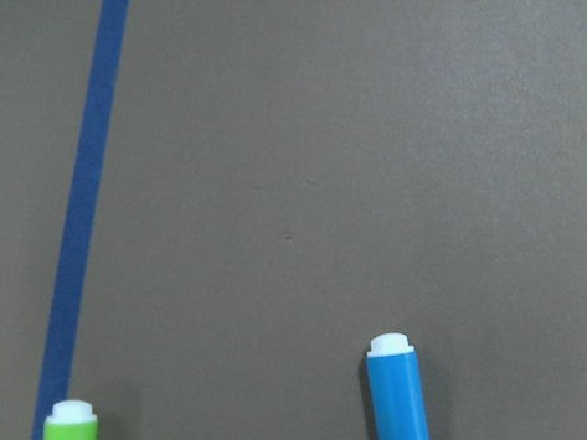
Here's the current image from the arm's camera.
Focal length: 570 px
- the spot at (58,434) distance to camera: 18 centimetres
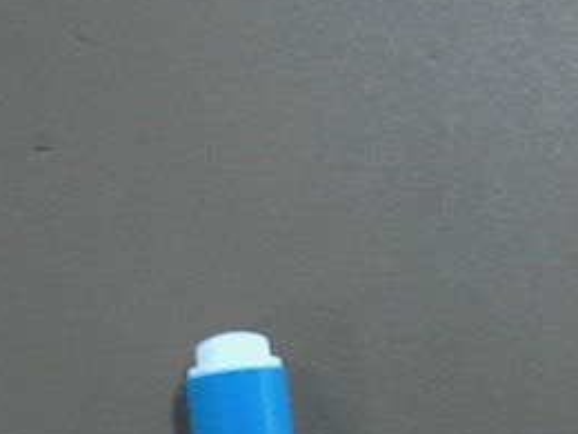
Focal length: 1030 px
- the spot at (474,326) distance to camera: 17 centimetres
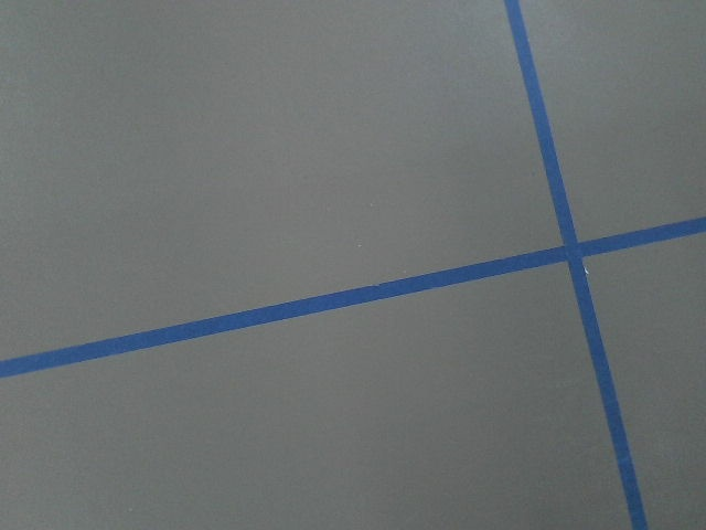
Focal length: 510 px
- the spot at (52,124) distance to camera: 33 centimetres
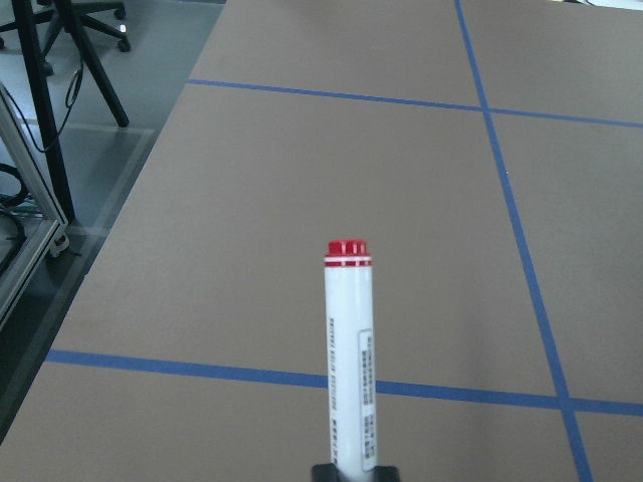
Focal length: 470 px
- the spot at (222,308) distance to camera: 41 centimetres
